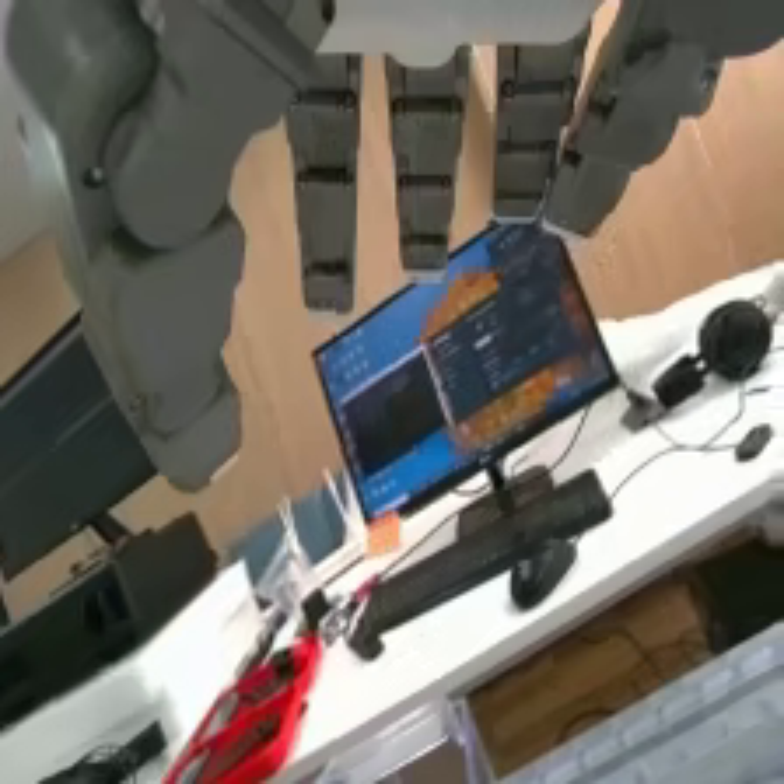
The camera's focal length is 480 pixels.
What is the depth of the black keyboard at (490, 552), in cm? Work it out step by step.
Physical span ≈ 42.4 cm
Opposite edges: (350, 636), (600, 488)
Apparent span = √((600 - 350)² + (636 - 488)²) = 291 px
Distance from the camera = focal length × physical span / apparent span = 480 × 42.4 / 291 = 69.9 cm
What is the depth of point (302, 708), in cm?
68.5
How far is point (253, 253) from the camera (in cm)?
272.4
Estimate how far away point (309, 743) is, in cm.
59.9
